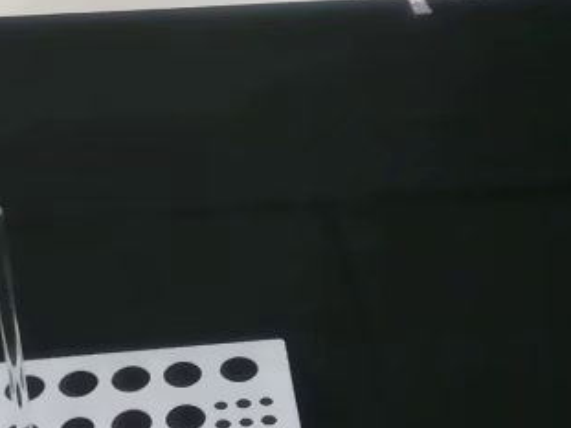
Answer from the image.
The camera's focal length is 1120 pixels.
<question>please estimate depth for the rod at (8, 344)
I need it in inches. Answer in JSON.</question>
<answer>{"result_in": 21.2}</answer>
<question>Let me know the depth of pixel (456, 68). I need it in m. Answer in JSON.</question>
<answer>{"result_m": 1.073}</answer>
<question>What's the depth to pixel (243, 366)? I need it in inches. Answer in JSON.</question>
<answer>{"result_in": 25.1}</answer>
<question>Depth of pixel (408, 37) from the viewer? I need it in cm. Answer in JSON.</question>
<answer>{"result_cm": 112.0}</answer>
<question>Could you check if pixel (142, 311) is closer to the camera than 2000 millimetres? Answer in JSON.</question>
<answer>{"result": true}</answer>
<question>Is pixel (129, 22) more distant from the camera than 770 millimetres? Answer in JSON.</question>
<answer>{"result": true}</answer>
